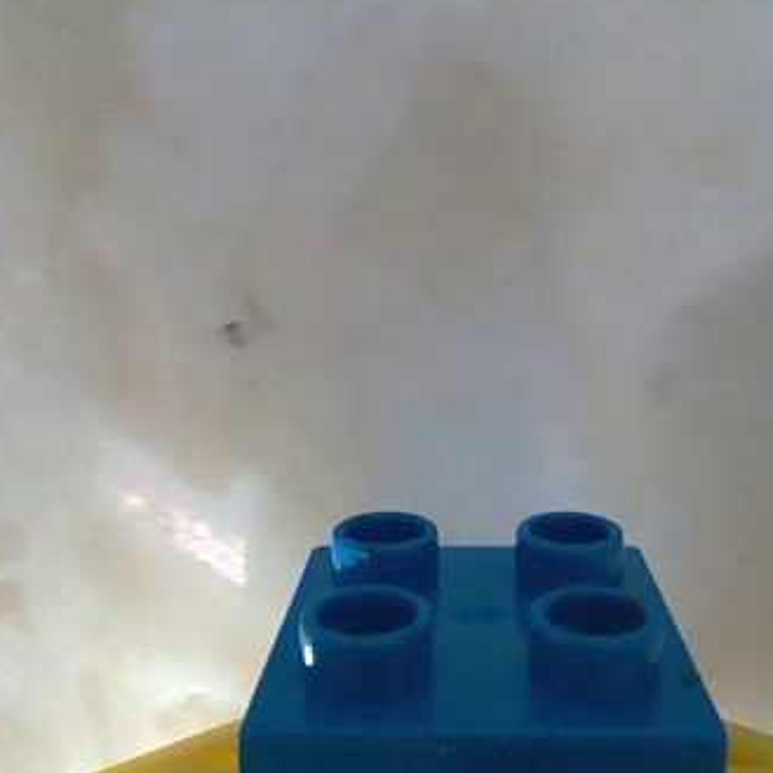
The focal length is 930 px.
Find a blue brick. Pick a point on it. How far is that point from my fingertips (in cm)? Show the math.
Where the fingertips would meet: at (462, 758), depth ≈ 9.3 cm
Blue brick: at (485, 738), depth ≈ 5.7 cm
Forward = object depth − fingertip depth = 5.7 − 9.3 = -3.6 cm
Right of the fingertips ≈ 0.1 cm
Down from the fingertips ≈ -1.5 cm
Straight-line distance = √(forward² + right² + down²) = √((-3.6)² + 0.1² + (-1.5)²) = 3.9 cm
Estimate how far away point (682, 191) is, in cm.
8.9
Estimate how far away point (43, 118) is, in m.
0.092
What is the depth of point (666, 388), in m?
0.094
